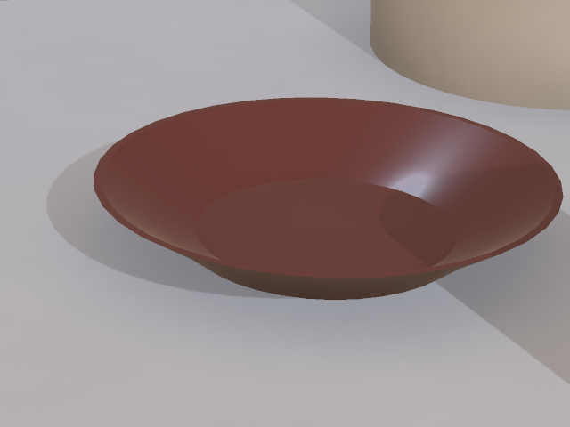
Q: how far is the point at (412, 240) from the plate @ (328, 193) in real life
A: 5.1 centimetres
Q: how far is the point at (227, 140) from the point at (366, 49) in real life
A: 16.9 centimetres
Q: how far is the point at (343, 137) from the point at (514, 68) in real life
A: 10.7 centimetres
